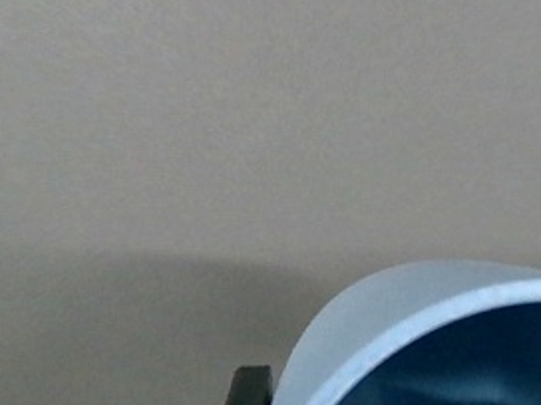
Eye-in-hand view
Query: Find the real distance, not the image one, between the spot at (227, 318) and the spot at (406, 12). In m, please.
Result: 0.118
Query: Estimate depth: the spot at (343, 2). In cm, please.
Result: 24.5
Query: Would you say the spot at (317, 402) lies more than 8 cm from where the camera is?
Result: yes
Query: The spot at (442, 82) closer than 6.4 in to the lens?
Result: no
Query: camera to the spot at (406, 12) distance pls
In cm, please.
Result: 24.5
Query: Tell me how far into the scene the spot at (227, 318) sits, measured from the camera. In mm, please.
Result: 264
